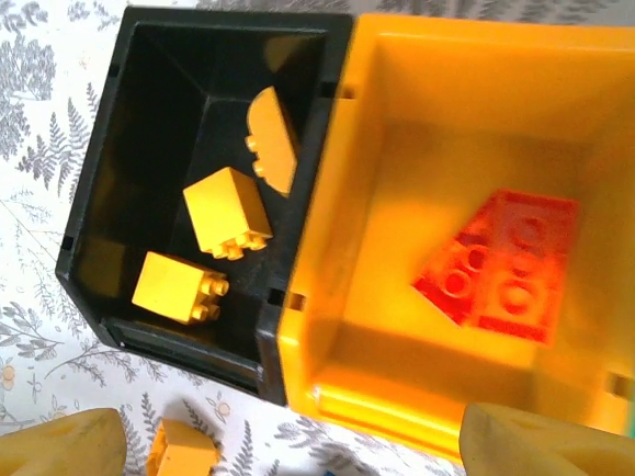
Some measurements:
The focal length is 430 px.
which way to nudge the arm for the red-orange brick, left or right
right
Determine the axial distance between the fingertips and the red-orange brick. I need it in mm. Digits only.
101
